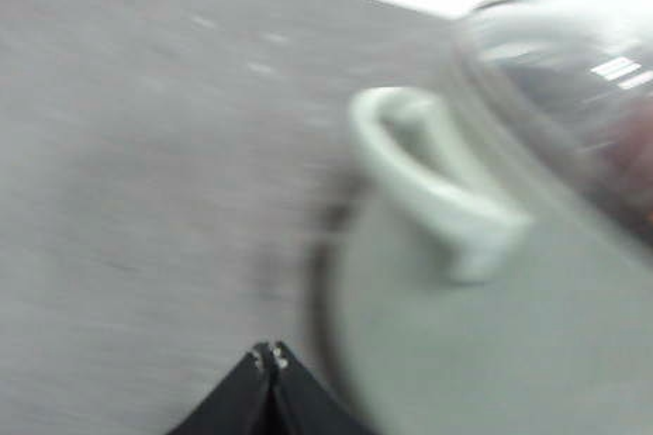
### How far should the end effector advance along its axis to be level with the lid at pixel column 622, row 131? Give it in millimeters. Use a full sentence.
Ignoring sideways offset, the lid at pixel column 622, row 131 is ahead of the fingertips along the gripper's pointing direction by 206 millimeters.

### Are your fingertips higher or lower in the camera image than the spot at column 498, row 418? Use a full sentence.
The fingertips are higher in the camera image.

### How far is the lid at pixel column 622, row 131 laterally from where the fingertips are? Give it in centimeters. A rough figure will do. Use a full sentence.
Measured left/right from the fingertips, the lid at pixel column 622, row 131 sits 18 centimeters right.

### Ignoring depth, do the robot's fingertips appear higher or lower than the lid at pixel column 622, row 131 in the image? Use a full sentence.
The robot's fingertips are lower in the image.

